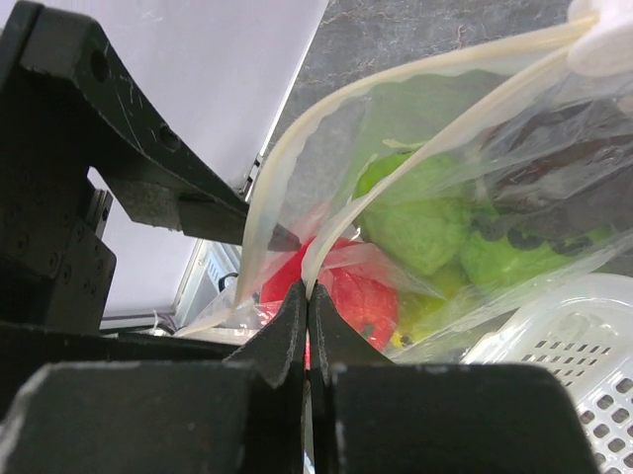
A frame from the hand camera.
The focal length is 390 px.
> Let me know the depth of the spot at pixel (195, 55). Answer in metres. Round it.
Close to 0.50 metres.
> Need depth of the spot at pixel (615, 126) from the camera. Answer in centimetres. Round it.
Maybe 25 centimetres.
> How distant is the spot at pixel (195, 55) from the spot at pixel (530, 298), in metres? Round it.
Estimated: 0.49 metres.
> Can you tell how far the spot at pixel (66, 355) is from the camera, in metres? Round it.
0.09 metres, roughly.
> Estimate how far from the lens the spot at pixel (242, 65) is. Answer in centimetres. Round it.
The depth is 54 centimetres.
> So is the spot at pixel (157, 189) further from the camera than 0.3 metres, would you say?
Nope.
